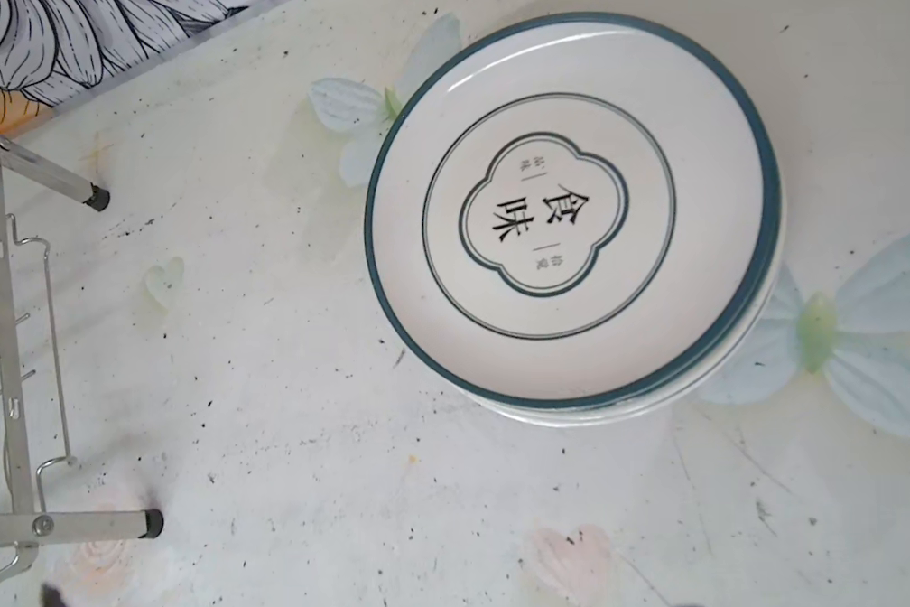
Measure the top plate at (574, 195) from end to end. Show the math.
Physical size ≈ 18.3 cm
Endpoints: (509, 28), (632, 396)
Size in the image = √((632 - 509)² + (396 - 28)²) = 388 px
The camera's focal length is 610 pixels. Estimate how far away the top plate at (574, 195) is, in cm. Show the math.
Distance from the camera = focal length · physical size / size in the image = 610 · 18.3 / 388 = 28.8 cm
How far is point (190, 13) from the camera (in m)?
0.473
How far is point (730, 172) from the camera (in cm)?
26.0
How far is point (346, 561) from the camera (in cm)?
31.7
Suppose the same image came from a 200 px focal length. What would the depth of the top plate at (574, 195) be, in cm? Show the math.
Distance from the camera = focal length · physical size / size in the image = 200 · 18.3 / 388 = 9.4 cm
